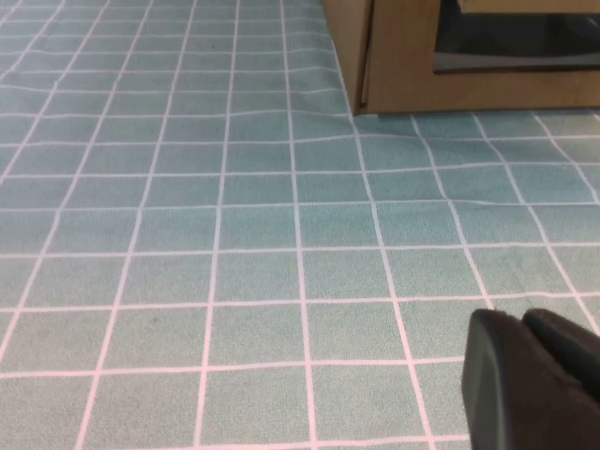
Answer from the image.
Question: Which of point x=230, y=369 and point x=386, y=119 is the camera farther from?
Answer: point x=386, y=119

Question: Which lies at the greater depth: point x=493, y=235 or point x=329, y=434?
Answer: point x=493, y=235

Question: Who's farther from the camera here, point x=196, y=118 or point x=107, y=347?
Answer: point x=196, y=118

Question: I'd like the distance from the camera to point x=169, y=367.
Answer: 260mm

Question: What's the straight distance from point x=169, y=367 over to point x=329, y=434?
Answer: 79mm

